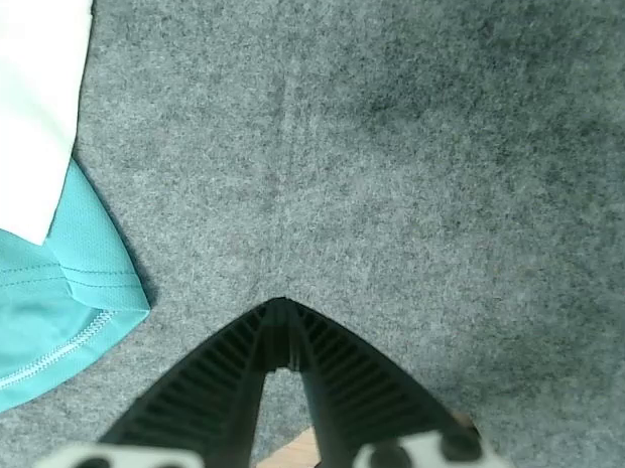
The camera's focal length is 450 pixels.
Straight-line distance, the white shirt located at (32, 102) to the teal shirt located at (42, 314): 10 cm.
Measured in 3D, the distance from the surface at (182, 267) to the surface at (229, 237) is 3 cm.
The distance from the camera to the surface at (29, 413) exceeds that to the white shirt located at (32, 102) by 6 cm.
The camera is separated from the teal shirt located at (42, 314) by 23 cm.
